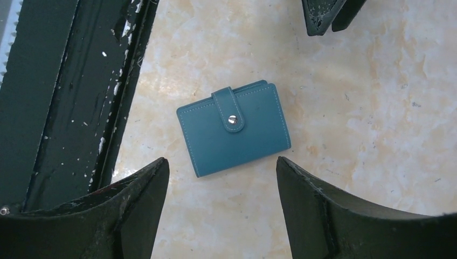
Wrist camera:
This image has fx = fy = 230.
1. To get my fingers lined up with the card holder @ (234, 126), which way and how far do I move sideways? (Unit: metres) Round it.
right by 0.01
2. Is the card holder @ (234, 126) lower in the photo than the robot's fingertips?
no
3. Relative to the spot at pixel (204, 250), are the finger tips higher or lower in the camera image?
higher
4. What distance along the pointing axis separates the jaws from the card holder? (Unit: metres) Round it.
0.07
